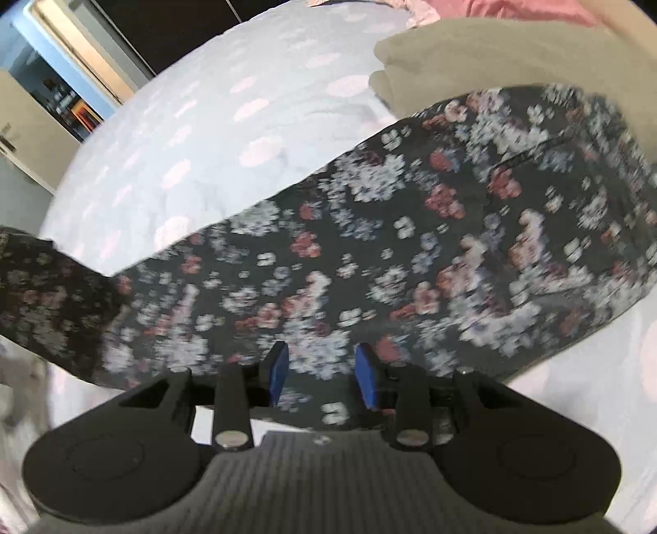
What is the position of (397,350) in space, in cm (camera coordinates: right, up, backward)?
(5.0, -5.1, -19.3)

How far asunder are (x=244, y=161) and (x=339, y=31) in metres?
0.45

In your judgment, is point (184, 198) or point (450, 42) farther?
point (184, 198)

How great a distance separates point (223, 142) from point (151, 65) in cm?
219.8

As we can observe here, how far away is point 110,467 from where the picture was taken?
0.04 metres

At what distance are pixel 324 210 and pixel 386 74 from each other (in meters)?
0.21

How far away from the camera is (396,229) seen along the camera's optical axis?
0.759 feet

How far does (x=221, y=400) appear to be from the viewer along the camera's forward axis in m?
0.07

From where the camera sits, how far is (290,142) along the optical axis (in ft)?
1.23

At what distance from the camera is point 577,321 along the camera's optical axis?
0.471ft

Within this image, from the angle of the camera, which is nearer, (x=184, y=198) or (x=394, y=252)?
(x=394, y=252)

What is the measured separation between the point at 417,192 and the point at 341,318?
115 mm

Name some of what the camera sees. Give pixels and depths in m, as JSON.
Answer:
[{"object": "dark floral garment", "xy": [411, 230], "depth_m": 0.225}, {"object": "olive folded garment", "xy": [492, 53], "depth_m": 0.227}]

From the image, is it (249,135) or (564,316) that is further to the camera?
(249,135)

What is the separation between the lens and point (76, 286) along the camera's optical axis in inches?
11.81

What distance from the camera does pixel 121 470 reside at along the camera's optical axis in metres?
0.04

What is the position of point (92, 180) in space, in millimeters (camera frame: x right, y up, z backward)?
(-722, 293, -717)

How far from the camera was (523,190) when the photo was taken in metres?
0.18
